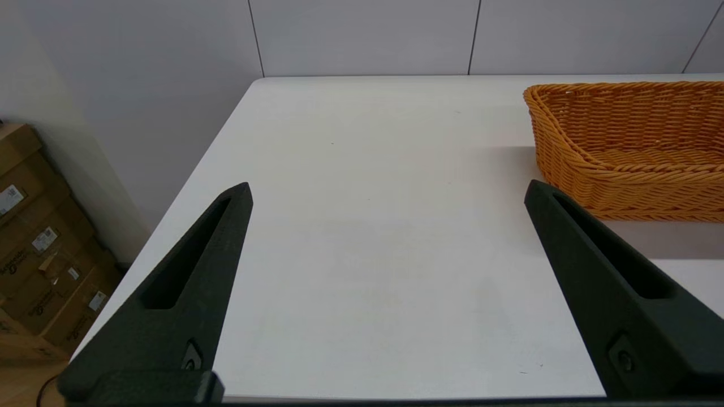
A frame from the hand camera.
the spot at pixel (599, 293) to the tan basket at (628, 147) straight line: 528 mm.
the tan basket at (628, 147) depth: 498 mm.
depth of the spot at pixel (307, 129): 551 mm.
